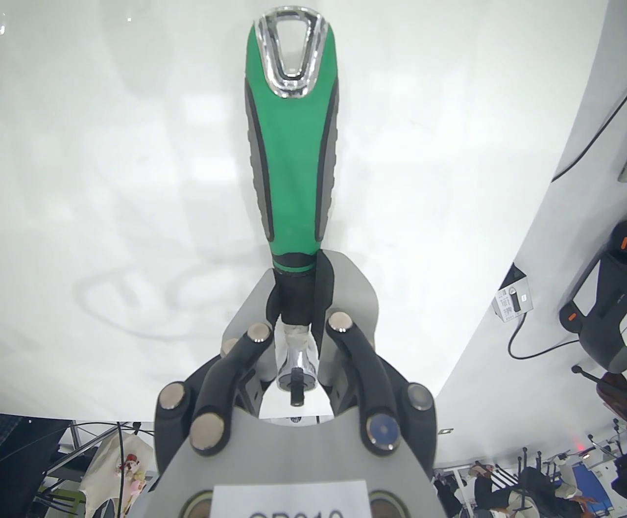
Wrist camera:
Q: What distance separates the spot at pixel <410, 348> from the camera (centimetres)? Leave out the unit.
A: 18.1
Q: Which of these is closer to the viewer: the spot at pixel <180, 234> or the spot at pixel <554, 358>?
A: spot at pixel <180, 234>
Q: Depth reading at the spot at pixel <197, 75> (centimetres)? Leave out the unit.
A: 8.5
